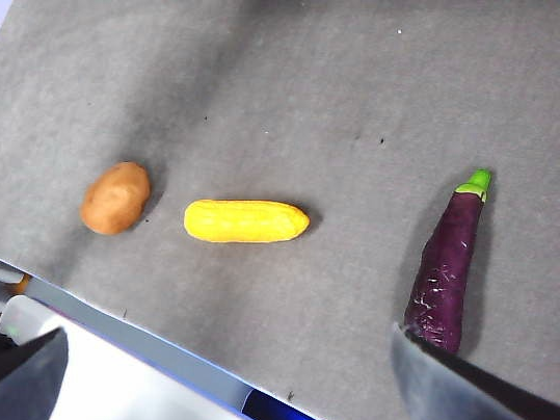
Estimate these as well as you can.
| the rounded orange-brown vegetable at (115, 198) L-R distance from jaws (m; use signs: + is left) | 0.135 |
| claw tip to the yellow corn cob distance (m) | 0.344 |
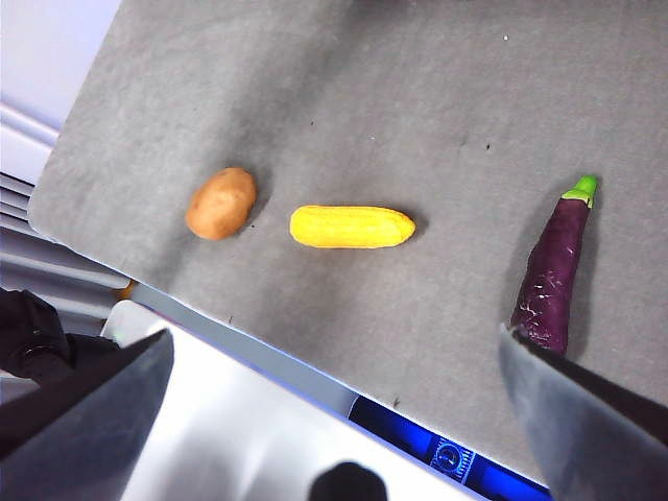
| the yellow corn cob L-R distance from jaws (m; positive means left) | 0.018 |
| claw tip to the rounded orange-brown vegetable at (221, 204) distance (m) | 0.434 |
